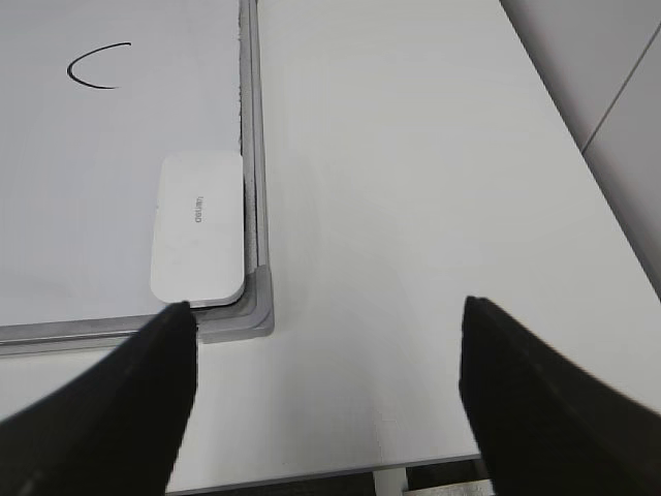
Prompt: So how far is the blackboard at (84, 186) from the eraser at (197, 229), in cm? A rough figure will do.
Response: ~12cm.

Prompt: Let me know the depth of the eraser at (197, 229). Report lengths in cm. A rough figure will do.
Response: ~35cm.

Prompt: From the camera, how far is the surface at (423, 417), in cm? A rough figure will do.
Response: ~31cm.

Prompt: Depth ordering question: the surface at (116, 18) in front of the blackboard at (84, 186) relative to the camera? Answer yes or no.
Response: No.

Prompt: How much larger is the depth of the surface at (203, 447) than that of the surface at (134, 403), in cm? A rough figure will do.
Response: ~21cm.

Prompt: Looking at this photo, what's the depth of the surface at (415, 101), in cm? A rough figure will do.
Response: ~49cm.

